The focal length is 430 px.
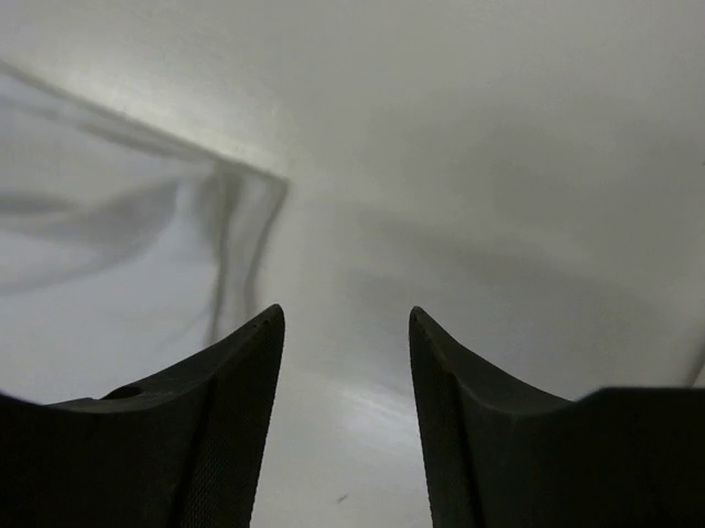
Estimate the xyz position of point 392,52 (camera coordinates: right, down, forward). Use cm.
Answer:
(1.4, -9.4, 19.2)

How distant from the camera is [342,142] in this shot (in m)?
0.20

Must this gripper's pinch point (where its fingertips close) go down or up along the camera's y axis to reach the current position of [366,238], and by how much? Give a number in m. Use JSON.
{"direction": "up", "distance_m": 0.030}

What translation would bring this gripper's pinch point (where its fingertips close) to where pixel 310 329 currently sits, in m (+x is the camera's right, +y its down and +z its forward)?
(-0.021, 0.016, 0.071)

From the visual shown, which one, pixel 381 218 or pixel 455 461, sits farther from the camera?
pixel 381 218

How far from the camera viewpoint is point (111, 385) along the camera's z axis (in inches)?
8.76

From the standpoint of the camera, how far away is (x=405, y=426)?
235 mm

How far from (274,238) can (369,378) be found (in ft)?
0.29

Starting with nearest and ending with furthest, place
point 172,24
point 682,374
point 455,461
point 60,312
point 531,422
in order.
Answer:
1. point 531,422
2. point 455,461
3. point 172,24
4. point 60,312
5. point 682,374

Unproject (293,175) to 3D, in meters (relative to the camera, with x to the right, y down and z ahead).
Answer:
(-0.032, -0.040, 0.203)

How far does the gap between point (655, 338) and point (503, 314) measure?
0.282ft

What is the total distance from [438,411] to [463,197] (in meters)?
0.14

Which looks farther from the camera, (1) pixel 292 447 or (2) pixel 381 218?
(1) pixel 292 447

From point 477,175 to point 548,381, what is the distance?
11.8 centimetres

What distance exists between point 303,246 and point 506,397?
15.0cm

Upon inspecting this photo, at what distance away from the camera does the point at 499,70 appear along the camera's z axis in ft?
0.64

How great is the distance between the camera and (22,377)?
21.9 cm

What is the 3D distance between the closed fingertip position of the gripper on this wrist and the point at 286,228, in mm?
75

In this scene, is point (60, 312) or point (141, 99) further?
point (60, 312)

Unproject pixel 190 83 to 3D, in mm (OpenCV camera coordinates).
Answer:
(-77, -80, 192)

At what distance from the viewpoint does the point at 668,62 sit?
19.9 cm

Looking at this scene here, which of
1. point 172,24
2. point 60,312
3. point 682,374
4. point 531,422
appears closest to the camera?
point 531,422

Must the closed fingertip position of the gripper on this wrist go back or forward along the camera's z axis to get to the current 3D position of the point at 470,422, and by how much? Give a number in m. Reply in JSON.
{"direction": "back", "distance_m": 0.084}

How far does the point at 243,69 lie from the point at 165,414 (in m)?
0.17

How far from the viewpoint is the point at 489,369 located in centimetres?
9.1

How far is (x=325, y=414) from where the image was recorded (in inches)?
9.11

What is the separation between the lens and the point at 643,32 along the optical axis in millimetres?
195
